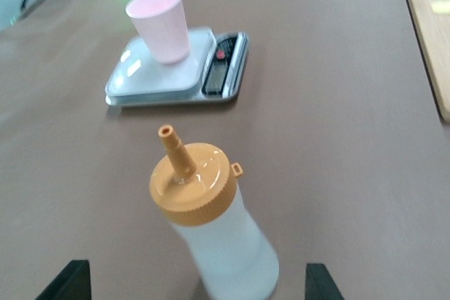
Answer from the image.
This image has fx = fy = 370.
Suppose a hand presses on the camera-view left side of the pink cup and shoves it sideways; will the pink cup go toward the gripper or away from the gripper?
toward the gripper
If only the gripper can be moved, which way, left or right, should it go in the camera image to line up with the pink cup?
left
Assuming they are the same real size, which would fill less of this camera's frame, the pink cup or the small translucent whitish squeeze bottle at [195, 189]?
the pink cup
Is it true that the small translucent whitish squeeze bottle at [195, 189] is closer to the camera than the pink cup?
yes
